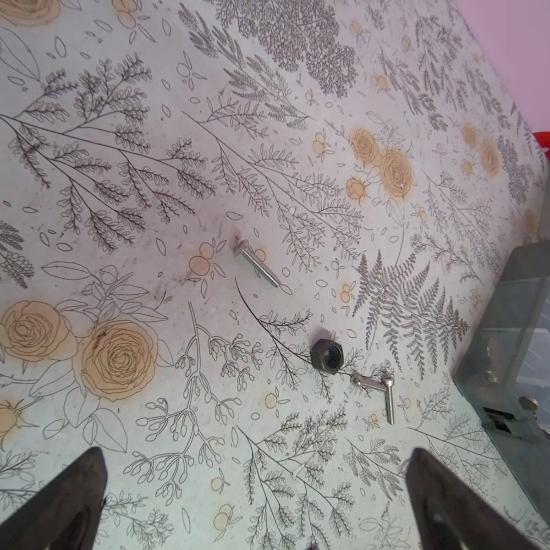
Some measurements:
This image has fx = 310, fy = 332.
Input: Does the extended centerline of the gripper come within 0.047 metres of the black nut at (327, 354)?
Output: no
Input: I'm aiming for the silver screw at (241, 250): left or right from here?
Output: left
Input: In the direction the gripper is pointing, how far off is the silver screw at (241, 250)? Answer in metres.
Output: 0.118 metres
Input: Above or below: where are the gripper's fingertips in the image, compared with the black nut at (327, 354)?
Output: below
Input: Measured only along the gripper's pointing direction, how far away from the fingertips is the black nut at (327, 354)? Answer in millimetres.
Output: 113 millimetres
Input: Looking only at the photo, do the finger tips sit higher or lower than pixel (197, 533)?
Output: higher
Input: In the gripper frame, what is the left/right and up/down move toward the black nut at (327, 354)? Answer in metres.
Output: right by 0.047 metres, then down by 0.053 metres
